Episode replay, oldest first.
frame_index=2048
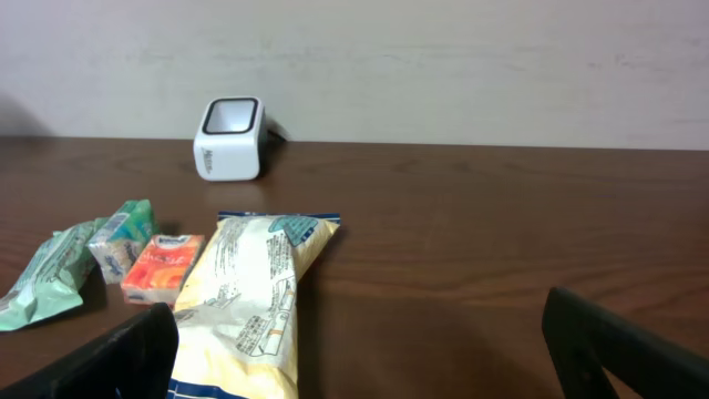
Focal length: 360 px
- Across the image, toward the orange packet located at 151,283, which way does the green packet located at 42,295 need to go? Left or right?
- Right
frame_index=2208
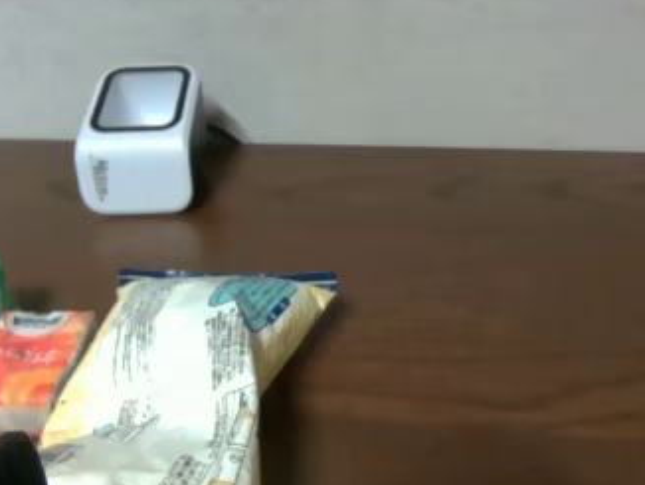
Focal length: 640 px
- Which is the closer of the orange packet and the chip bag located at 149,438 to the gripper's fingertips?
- The chip bag
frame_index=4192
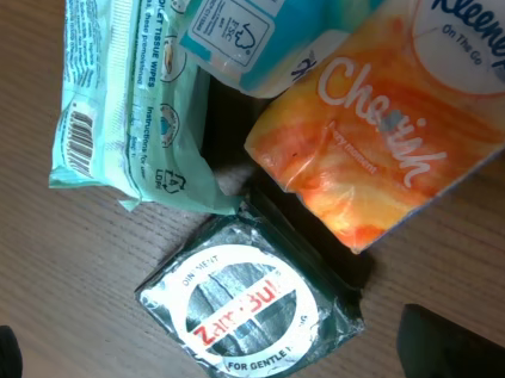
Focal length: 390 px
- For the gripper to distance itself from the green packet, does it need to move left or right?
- Right
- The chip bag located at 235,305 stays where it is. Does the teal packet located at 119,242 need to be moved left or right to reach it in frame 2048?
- Right
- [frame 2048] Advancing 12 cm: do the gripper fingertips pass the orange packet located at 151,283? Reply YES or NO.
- NO
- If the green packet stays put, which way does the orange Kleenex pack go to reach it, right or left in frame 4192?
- Left
